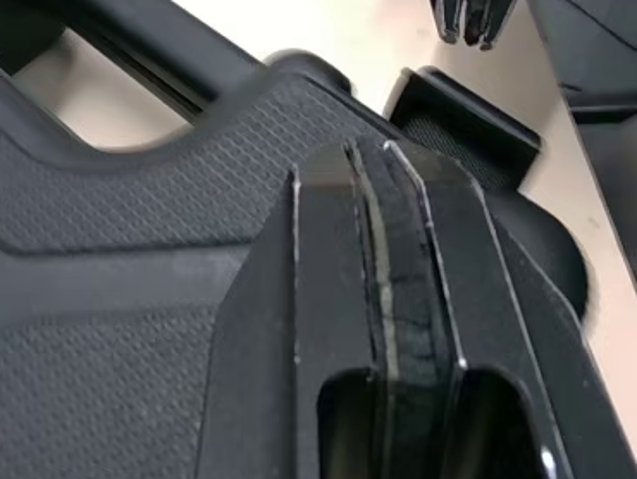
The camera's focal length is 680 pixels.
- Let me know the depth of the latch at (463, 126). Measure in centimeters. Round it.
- Maybe 15 centimeters.
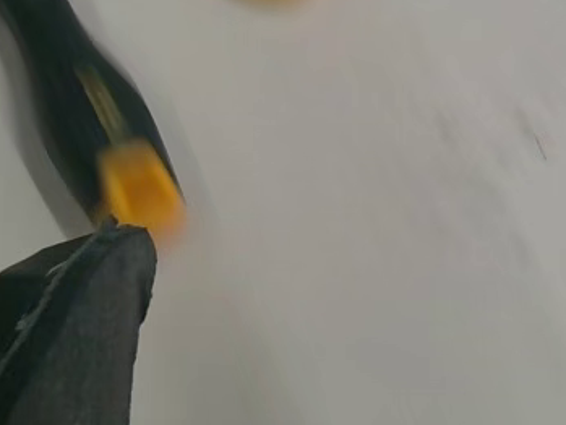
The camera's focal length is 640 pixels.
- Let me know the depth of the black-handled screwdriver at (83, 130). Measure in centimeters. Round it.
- Maybe 16 centimeters.
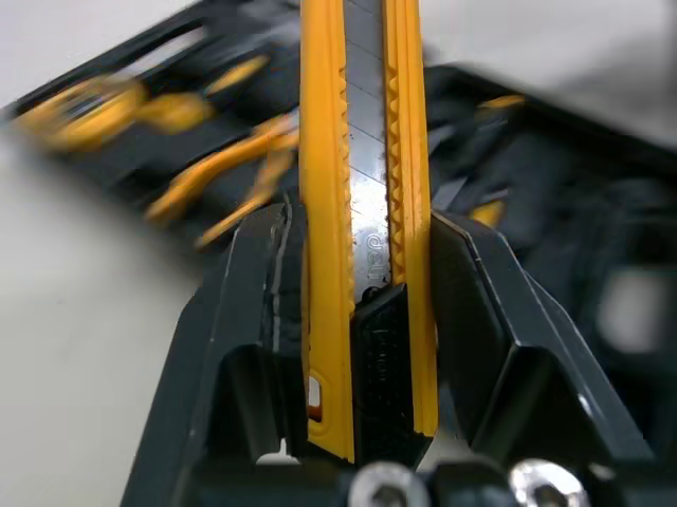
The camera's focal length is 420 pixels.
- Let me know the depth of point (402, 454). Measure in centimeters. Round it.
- Maybe 9 centimeters.
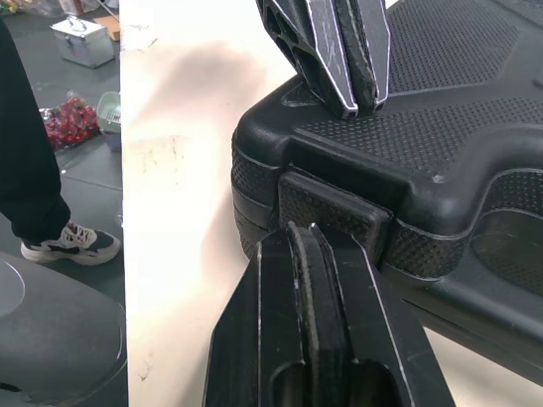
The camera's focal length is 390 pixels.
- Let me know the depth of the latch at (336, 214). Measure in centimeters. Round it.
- Maybe 10 centimeters.
